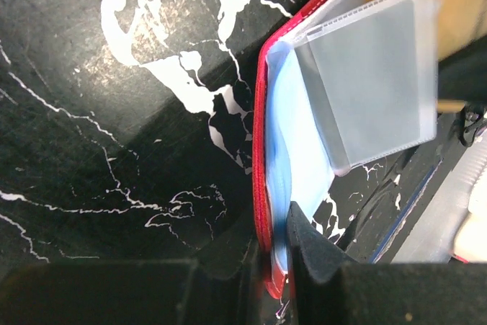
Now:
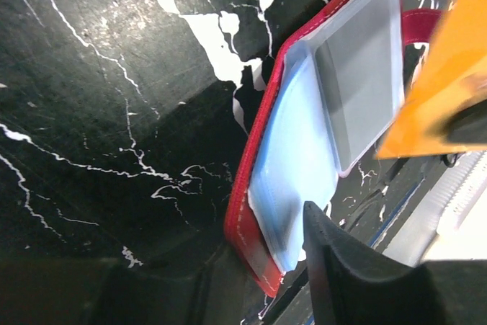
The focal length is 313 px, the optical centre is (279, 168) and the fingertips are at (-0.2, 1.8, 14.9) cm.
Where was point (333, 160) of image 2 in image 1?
[328, 160]
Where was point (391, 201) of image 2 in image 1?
[407, 188]
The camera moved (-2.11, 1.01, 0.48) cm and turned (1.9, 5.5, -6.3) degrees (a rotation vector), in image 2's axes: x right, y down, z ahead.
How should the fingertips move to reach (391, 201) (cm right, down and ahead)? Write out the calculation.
In image 1: (407, 188)
Lens distortion: small
Corrected for the turn = (407, 188) rotated by (-1.9, -5.5, 6.3) degrees = (370, 210)
Shift in x = 370 - 391 = -21 px
Pixels from centre = 370 - 279 = 91 px
Depth = (focal length * move right - pixels from centre * move ahead) / shift = (313 * (-2.11) - 91 * 0.48) / (-21) = (-660.43 - 43.68) / (-21) = -704.11 / (-21) = 33.5 cm
Right of the camera = (x - centre x) * depth / focal length = (391 - 279) * 33.5 / 313 = 12.0 cm
Down from the camera = (y - centre y) * depth / focal length = (201 - 168) * 33.5 / 313 = 3.5 cm
Offset = (right, down, depth) - fingertips = (12.0, 3.5, 33.5) - (-0.2, 1.8, 14.9) = (12.2, 1.7, 18.6) cm
If I closed now, would that point be between the fingertips? no
